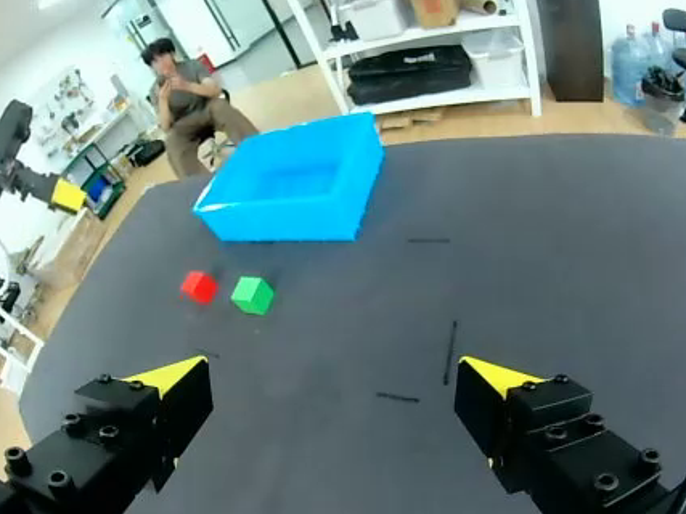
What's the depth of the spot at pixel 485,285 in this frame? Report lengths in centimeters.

28.8 cm

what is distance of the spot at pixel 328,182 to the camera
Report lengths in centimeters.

47.6 cm

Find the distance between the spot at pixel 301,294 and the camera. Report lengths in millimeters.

366 mm

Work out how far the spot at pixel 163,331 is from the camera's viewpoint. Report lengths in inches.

16.3 in

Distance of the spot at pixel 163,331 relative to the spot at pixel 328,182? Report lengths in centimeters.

31.5 cm

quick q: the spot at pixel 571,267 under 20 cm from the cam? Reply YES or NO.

NO

